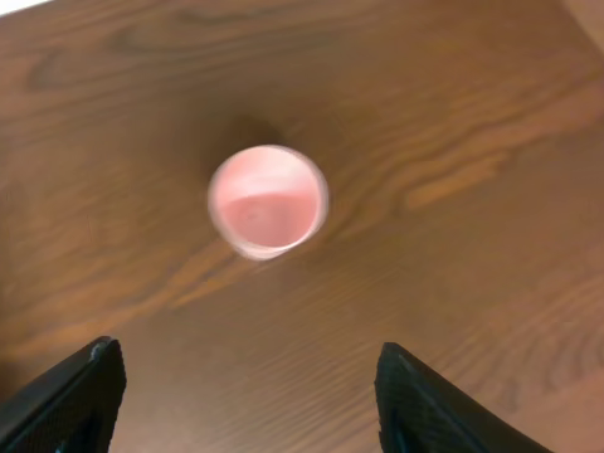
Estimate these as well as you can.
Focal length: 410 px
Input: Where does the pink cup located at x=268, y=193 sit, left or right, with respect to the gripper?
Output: right
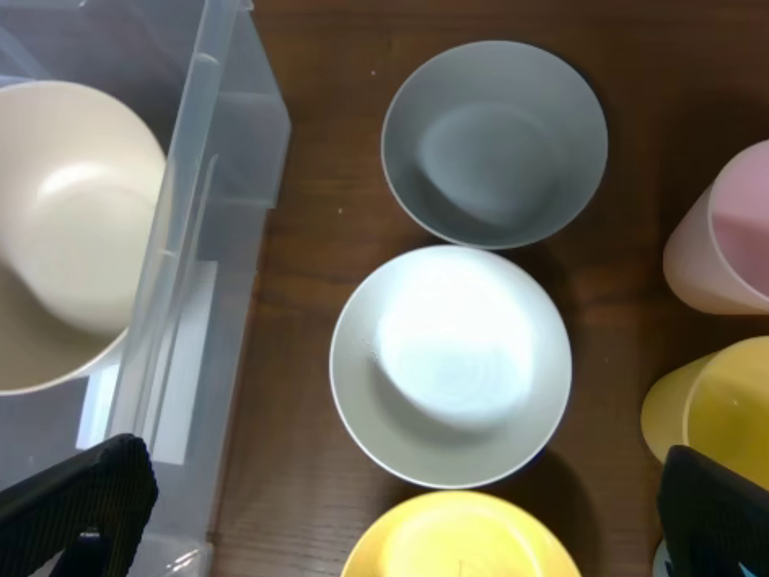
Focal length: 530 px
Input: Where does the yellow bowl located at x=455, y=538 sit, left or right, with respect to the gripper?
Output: right
